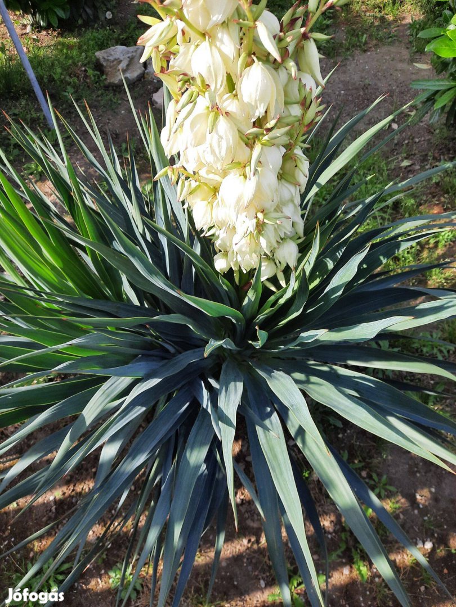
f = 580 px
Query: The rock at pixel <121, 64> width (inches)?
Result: About 7.6 inches
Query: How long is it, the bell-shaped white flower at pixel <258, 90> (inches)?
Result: About 2.7 inches
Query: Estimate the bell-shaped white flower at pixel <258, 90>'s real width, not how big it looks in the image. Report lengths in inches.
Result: About 1.9 inches
